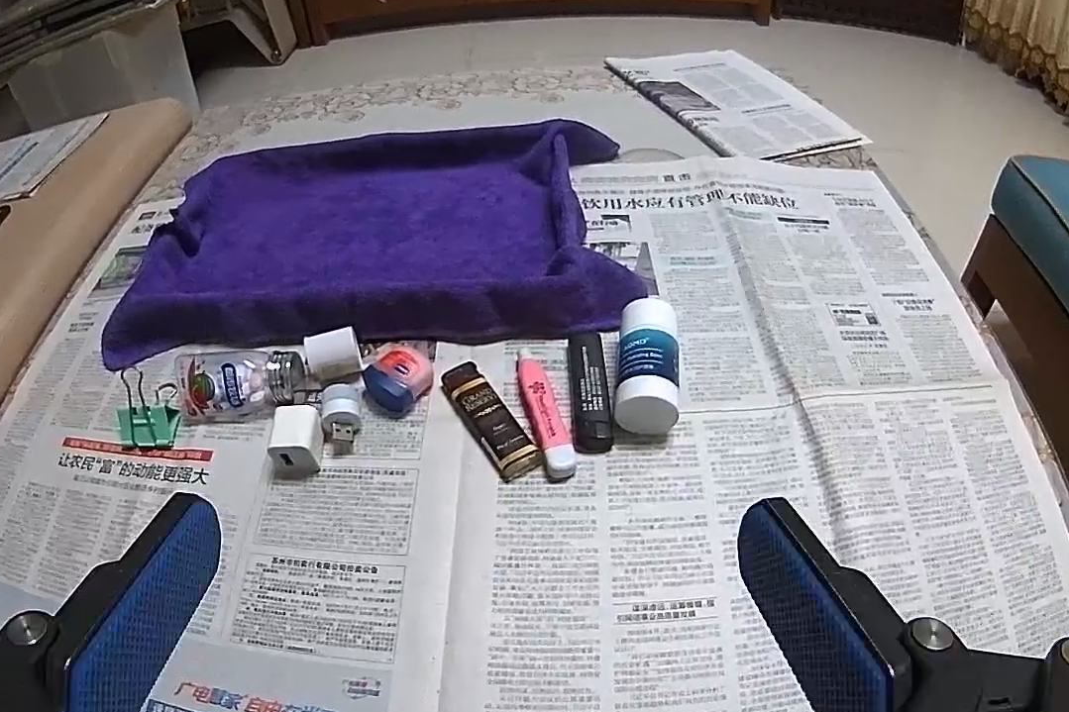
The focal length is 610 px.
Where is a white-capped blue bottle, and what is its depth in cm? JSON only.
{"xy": [646, 357], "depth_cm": 32.6}
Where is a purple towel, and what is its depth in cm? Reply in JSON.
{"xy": [454, 237], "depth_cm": 46.6}
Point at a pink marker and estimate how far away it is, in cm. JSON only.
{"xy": [542, 407], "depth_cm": 33.8}
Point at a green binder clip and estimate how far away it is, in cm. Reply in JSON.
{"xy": [146, 425], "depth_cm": 35.3}
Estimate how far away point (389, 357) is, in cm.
36.4
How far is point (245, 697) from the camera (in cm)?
24.2
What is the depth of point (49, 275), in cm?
47.1
